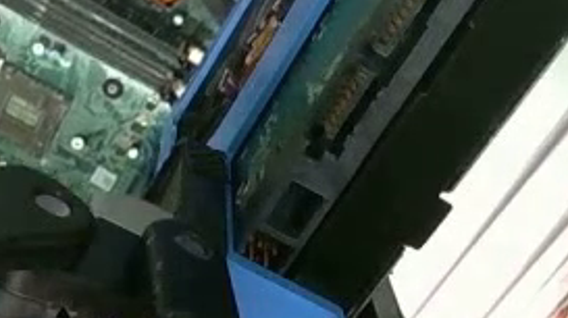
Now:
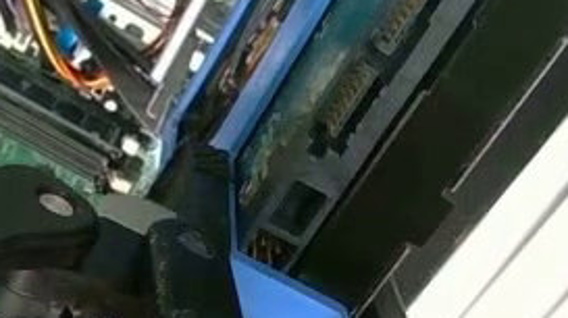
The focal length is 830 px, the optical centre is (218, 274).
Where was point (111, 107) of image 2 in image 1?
[178, 21]
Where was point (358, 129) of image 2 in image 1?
moved
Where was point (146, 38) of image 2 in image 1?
out of view
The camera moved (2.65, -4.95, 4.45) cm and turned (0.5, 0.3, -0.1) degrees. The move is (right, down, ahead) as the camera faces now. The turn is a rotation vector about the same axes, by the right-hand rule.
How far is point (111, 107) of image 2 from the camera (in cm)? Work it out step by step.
Same point in image 1: (178, 21)
Lens distortion: small
With the camera's turn undone = (178, 21) rotated by (-0.5, -0.3, 0.1) degrees = (174, 29)
Shift in y = 29 - 107 = -78 px
Pixels from centre = 29 - 274 = -245 px
Depth = (focal length * move down - pixels from centre * move ahead) / shift = (830 * (-4.95) - (-245) * 4.45) / (-78) = (-4108.5 - (-1090.25)) / (-78) = -3018.25 / (-78) = 38.7 cm
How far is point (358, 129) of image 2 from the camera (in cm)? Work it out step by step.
Same point in image 1: it moved, so can't triangulate
Depth by eye ≈ 11.8 cm
